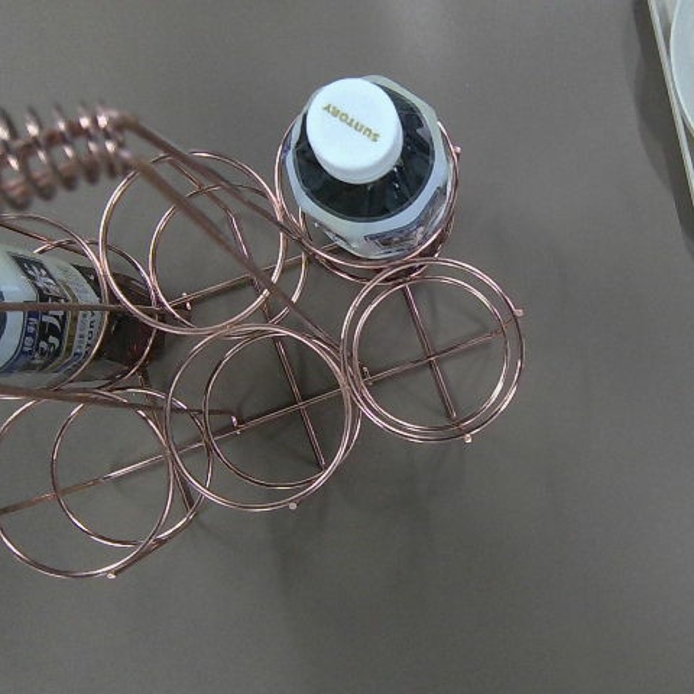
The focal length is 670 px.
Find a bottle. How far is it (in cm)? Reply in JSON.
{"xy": [367, 158], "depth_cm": 21.7}
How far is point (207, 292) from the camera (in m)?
0.43
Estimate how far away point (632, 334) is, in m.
0.43
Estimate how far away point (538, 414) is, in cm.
43.0
